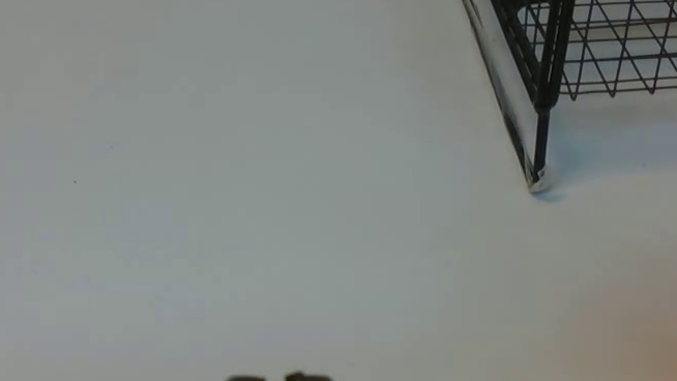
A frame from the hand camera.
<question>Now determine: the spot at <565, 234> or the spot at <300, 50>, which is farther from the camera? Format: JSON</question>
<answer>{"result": "spot at <300, 50>"}</answer>
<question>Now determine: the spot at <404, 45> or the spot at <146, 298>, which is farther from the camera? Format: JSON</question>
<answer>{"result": "spot at <404, 45>"}</answer>
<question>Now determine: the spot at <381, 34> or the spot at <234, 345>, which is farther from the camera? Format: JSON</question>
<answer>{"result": "spot at <381, 34>"}</answer>
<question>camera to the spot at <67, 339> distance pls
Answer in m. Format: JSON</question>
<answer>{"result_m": 0.324}</answer>
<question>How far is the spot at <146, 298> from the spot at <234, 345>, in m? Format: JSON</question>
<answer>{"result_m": 0.041}</answer>
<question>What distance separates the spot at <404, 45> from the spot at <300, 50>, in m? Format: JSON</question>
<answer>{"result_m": 0.050}</answer>
